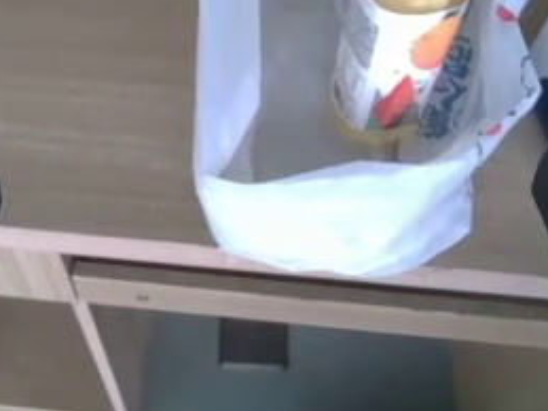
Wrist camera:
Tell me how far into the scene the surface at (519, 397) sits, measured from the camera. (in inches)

34.0 inches

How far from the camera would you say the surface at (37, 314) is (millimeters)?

996 millimeters

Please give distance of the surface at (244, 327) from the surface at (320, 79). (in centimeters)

68.9 centimeters

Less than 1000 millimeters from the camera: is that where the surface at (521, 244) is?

yep

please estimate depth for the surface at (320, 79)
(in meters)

0.518 meters

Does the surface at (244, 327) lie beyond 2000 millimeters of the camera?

nope

